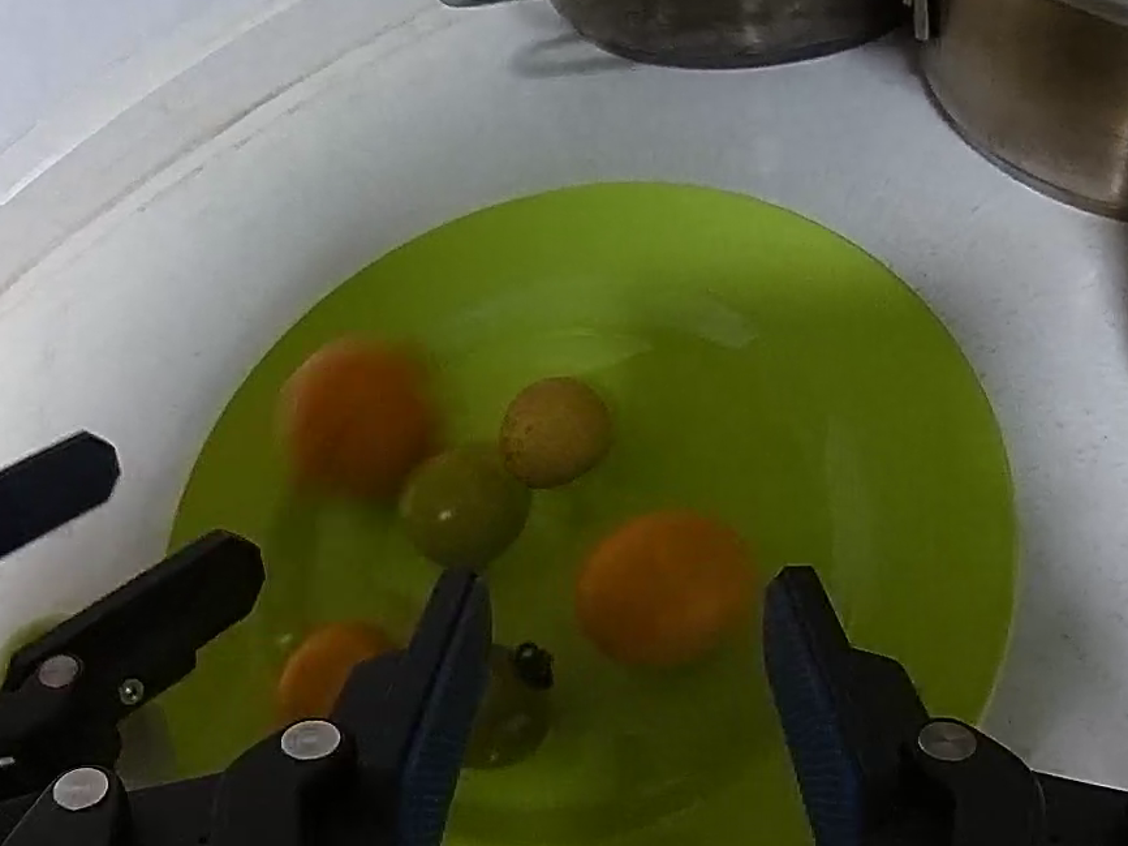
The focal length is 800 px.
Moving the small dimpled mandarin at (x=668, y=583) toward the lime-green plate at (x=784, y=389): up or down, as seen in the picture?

Up

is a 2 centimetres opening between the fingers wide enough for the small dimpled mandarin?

No

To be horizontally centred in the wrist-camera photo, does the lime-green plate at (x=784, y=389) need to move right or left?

Left

